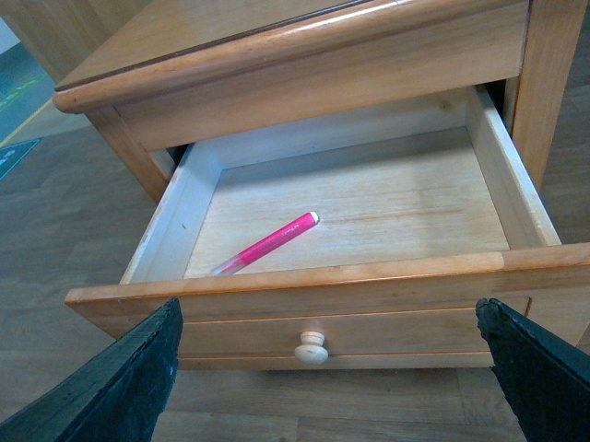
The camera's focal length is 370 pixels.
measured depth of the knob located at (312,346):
0.267 m
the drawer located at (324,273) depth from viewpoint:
0.234 m
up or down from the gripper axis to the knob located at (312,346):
down
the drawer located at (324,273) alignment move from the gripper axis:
right by 0.010 m, down by 0.074 m
